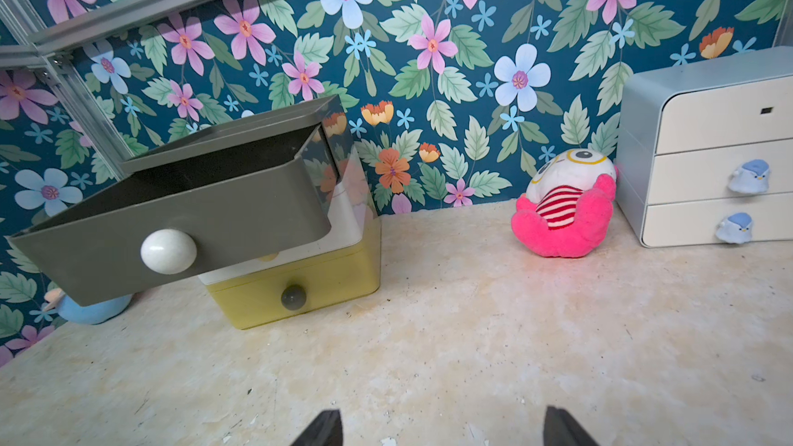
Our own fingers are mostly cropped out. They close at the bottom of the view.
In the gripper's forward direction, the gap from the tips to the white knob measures 12.1 centimeters.
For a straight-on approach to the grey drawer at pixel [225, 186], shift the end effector 14.4 centimeters left and 3.1 centimeters up.
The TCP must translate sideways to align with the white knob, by 18.0 centimeters left.
